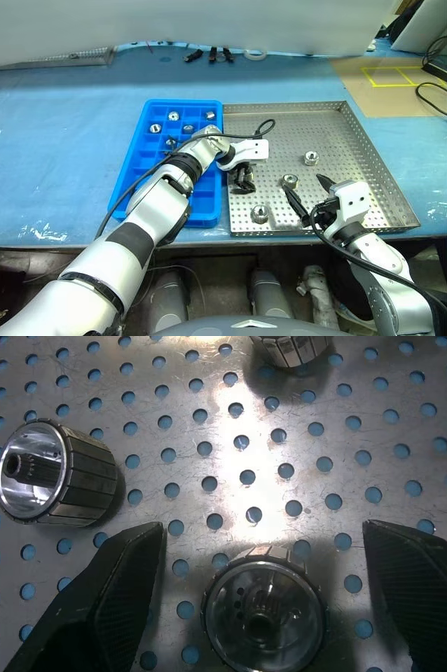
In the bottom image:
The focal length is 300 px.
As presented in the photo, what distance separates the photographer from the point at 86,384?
0.424ft

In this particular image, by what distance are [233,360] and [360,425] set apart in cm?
5.7

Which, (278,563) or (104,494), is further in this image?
(104,494)

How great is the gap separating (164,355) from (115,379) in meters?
0.023

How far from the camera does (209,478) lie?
0.368 feet

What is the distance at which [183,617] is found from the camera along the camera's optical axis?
0.103 m

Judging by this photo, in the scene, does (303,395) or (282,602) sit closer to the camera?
(282,602)

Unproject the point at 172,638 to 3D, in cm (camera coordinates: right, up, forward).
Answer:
(-1.7, -4.6, 10.1)

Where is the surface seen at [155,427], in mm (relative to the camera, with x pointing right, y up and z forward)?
(-27, 31, 120)

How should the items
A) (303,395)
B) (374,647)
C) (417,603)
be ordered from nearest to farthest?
(417,603) < (374,647) < (303,395)

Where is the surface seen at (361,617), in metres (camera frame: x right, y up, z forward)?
(0.045, -0.037, 0.095)

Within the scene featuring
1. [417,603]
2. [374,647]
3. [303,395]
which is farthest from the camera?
[303,395]

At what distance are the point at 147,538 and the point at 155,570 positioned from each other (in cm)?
1.1

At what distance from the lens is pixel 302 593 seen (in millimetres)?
83

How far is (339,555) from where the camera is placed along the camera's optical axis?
0.329 feet

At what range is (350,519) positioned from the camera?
102 millimetres

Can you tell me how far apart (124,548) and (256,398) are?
0.077 m

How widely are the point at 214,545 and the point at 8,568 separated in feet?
0.262

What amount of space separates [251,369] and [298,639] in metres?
0.101

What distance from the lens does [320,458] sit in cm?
10.9

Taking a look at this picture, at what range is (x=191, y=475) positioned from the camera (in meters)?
0.114

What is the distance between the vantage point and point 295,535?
4.08 inches
